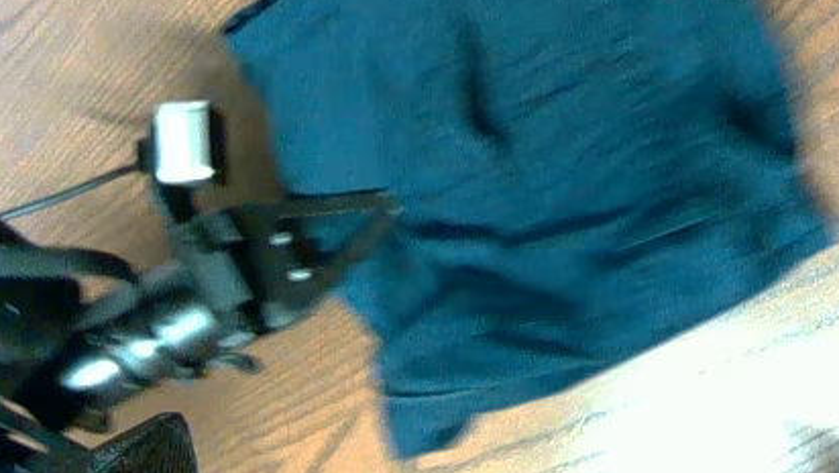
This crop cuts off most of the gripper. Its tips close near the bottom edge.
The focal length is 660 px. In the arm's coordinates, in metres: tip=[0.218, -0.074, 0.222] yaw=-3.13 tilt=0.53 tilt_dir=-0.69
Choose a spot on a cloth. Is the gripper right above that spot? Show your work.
Cloth: pixel (504, 47)
Going straight down, the gripper lands at: (717, 256)
Offset right in the picture: about -0.107 m
Offset up in the picture: about 0.098 m
Picture right, in the arm's axes = (cos(yaw), sin(yaw)) = (cos(-3.13), sin(-3.13)) = (-1.000, -0.012)
Picture up, in the arm's axes = (-sin(yaw), cos(yaw)) = (0.012, -1.000)
Move = offset right * picture right + offset up * picture up = -0.107 * (-1.000, -0.012) + 0.098 * (0.012, -1.000) = (0.108, -0.097) m
New position = tip + move = (0.218, -0.074) + (0.108, -0.097) = (0.326, -0.171) m
Distance to move = sqrt(0.108^2 + (-0.097)^2) = 0.145 m
Lined up (within 0.02 m)? 0.145 >= 0.02, so no
